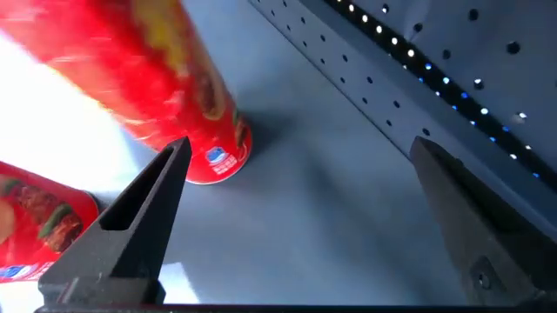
the point at (214, 16) depth value (centimeters) ... 29
the point at (262, 102) or the point at (500, 259) farther away ... point at (262, 102)
the point at (230, 261) range from camera (centimeters) ... 20
nearest to cam (the point at (83, 294)|the point at (245, 79)) ... point at (83, 294)
lens-to-point at (79, 277) distance (centimeters) ... 6
